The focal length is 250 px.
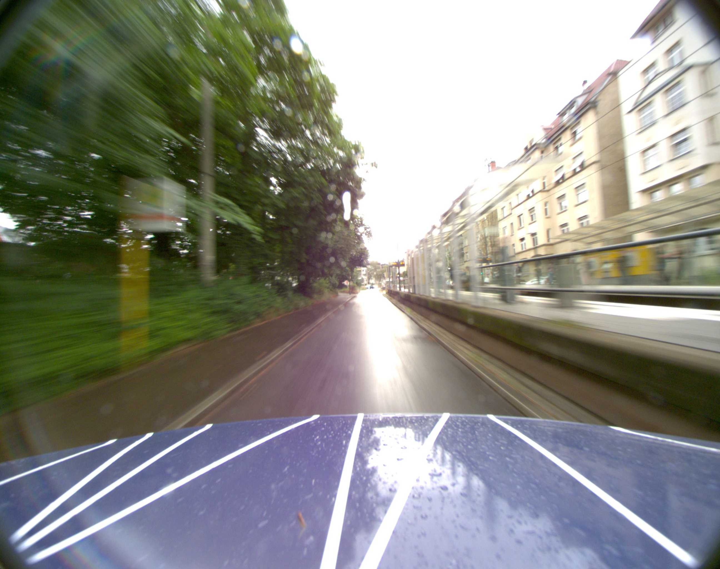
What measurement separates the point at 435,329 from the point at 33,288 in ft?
31.1

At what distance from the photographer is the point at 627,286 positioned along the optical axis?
39.5 ft

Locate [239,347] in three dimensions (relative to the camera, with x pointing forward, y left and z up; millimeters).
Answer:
(6714, 3253, -1595)

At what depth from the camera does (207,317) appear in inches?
269

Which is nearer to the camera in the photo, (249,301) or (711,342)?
(711,342)

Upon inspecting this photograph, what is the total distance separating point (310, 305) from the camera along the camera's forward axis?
59.1 feet

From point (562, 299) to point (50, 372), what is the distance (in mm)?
6686

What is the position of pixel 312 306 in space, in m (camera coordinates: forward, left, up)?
(18.56, 3.58, -1.40)

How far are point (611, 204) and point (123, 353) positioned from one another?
35.6 metres

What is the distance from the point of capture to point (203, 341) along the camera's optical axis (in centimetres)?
670

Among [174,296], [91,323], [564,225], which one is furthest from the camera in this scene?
[564,225]

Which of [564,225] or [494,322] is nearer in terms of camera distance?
[494,322]

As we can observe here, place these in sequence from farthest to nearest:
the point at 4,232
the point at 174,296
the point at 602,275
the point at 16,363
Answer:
the point at 602,275, the point at 174,296, the point at 4,232, the point at 16,363

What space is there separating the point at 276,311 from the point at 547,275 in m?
11.0

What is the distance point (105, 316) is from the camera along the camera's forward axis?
4.66 metres

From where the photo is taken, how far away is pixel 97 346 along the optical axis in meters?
4.20

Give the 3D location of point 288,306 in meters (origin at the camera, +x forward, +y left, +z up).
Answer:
(14.26, 4.10, -1.06)

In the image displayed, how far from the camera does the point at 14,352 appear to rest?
3123 millimetres

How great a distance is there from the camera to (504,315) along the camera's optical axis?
5.48 meters

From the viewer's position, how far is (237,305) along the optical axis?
340 inches

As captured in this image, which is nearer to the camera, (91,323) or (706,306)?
(91,323)

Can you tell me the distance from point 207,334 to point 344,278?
44.3 m

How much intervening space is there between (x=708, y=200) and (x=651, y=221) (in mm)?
1788
